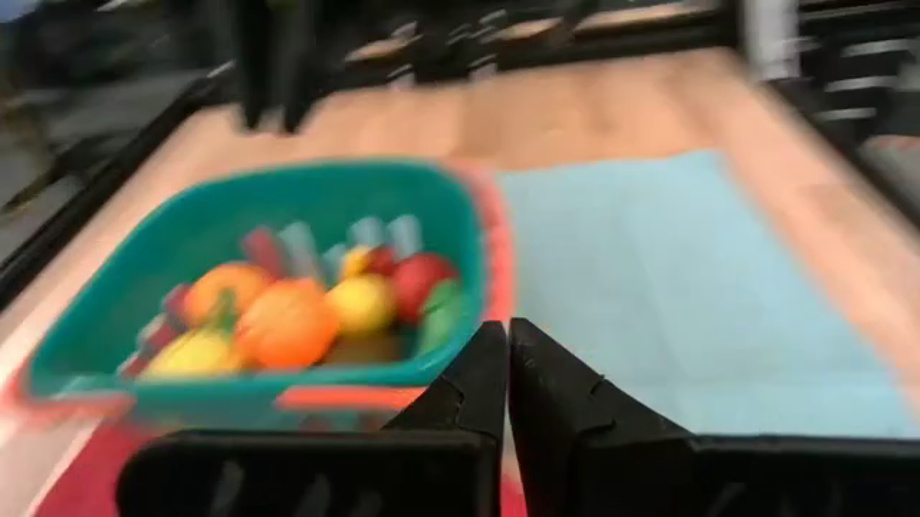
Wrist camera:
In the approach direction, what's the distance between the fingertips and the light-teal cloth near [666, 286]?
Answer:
That'd be 200 mm.
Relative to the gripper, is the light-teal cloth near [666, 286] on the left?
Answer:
no
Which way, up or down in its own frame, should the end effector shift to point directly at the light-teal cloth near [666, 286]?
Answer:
Move down.
